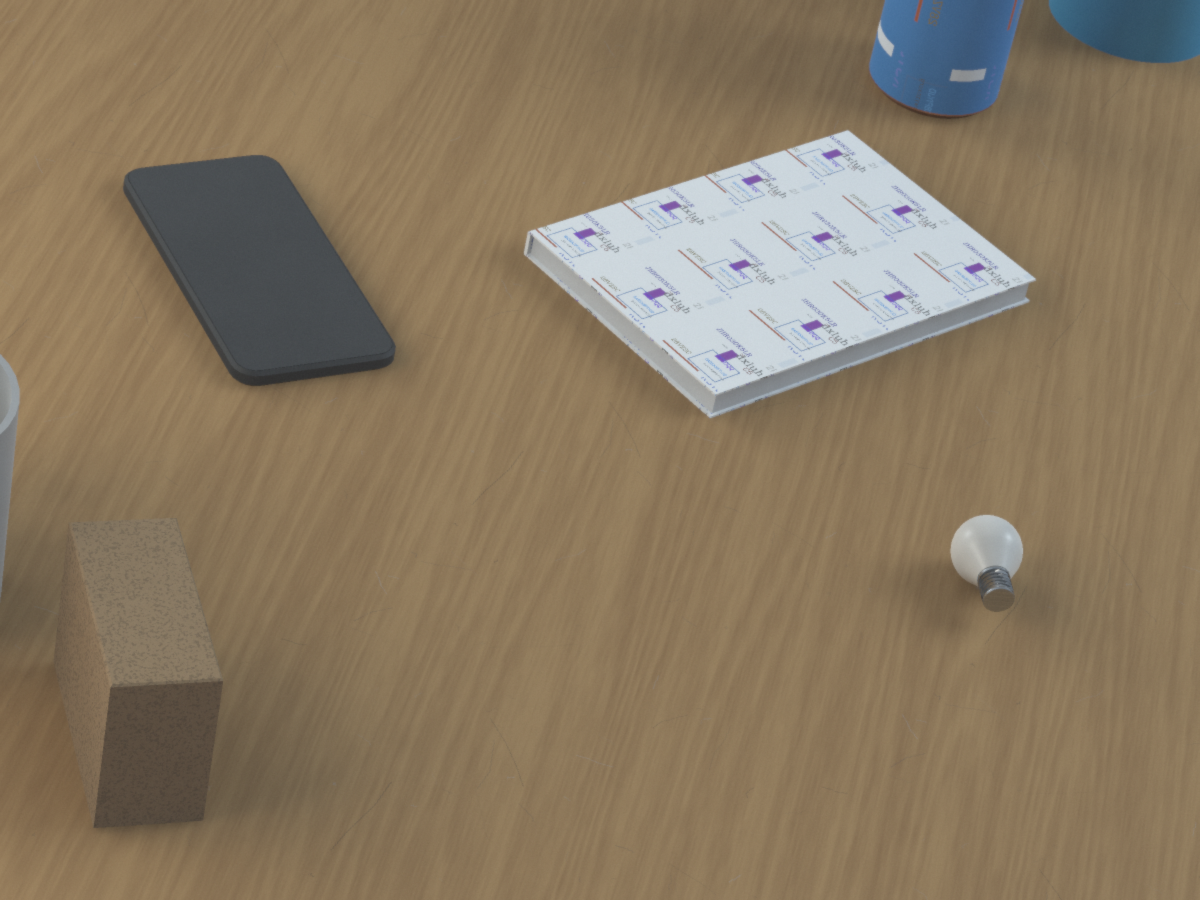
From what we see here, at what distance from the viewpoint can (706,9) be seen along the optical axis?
6.465 ft

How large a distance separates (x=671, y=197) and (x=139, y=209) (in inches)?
9.78

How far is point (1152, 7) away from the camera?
1982 mm

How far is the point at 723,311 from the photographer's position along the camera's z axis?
1.741 meters

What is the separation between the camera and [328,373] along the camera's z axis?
1.674 meters

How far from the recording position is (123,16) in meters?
1.874

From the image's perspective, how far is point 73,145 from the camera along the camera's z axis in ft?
5.845

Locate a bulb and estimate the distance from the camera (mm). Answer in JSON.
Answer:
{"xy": [988, 558], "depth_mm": 1616}

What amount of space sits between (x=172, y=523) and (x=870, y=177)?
0.502 m

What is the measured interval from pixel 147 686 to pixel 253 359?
29.4 centimetres

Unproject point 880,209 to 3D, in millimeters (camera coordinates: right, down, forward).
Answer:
(132, -113, 1828)

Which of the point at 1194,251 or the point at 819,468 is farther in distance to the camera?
the point at 1194,251

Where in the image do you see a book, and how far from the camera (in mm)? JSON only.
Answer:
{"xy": [778, 271], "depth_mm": 1773}

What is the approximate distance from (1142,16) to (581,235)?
37.9cm

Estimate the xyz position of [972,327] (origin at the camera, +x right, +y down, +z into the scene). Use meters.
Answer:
(0.171, -0.056, 1.787)

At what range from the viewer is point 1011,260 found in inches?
71.35

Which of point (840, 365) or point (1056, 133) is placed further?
point (1056, 133)

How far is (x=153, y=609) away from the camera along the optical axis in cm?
142.9
